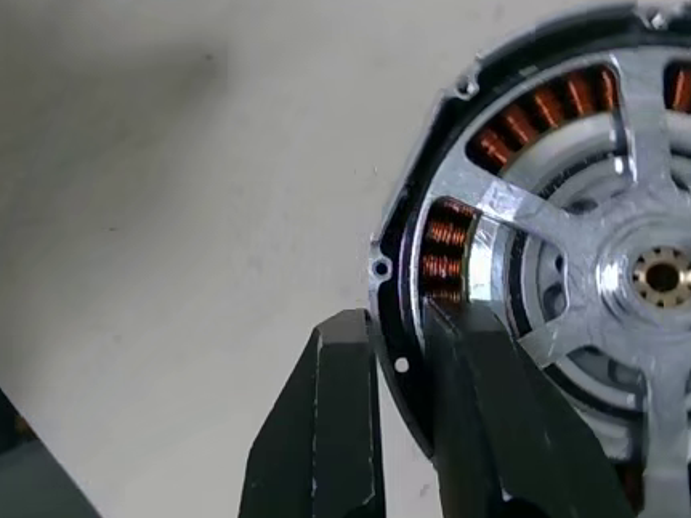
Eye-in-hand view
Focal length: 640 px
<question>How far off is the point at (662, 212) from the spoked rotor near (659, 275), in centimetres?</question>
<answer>0.9 cm</answer>
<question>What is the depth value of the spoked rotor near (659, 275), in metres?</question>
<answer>0.094 m</answer>
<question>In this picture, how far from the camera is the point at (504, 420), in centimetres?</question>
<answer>7.0 cm</answer>
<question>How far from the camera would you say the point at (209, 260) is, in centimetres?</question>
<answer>14.3 cm</answer>
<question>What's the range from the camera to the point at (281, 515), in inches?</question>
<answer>2.4 in</answer>
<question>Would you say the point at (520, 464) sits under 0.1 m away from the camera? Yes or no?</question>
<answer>yes</answer>
